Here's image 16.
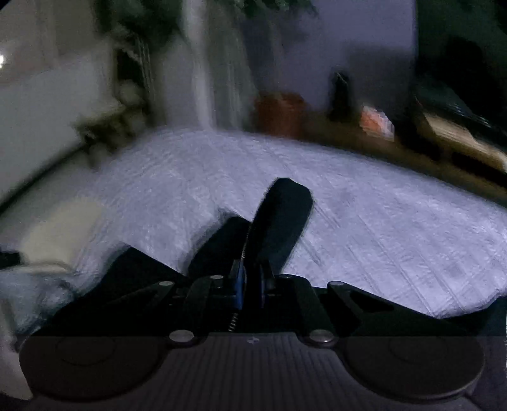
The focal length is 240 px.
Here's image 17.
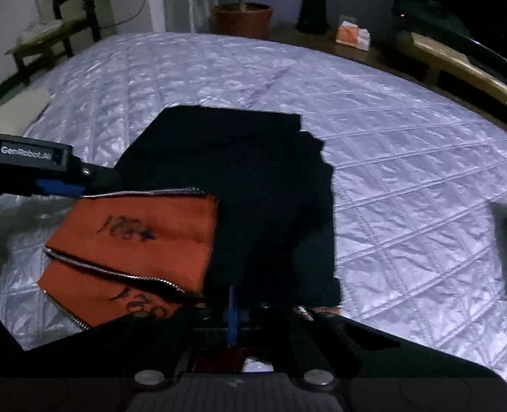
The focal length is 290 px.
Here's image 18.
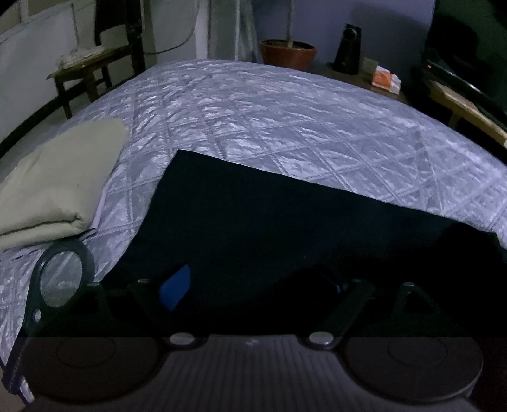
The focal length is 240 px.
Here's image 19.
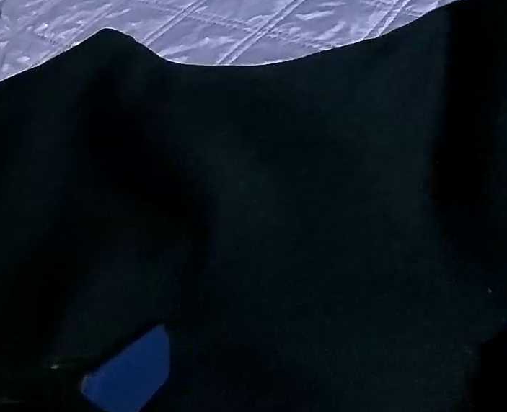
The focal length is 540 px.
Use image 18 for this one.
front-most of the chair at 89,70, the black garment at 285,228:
The black garment
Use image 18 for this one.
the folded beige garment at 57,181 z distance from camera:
15.6 cm
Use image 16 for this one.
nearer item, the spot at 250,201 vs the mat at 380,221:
The mat at 380,221
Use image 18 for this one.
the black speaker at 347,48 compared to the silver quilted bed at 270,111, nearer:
The silver quilted bed
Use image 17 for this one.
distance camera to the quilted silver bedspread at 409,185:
28.3 cm
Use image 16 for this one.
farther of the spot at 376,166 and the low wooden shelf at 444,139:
The low wooden shelf at 444,139
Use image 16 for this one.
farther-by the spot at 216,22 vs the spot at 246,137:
23.6 cm
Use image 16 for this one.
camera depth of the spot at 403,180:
40.9 cm
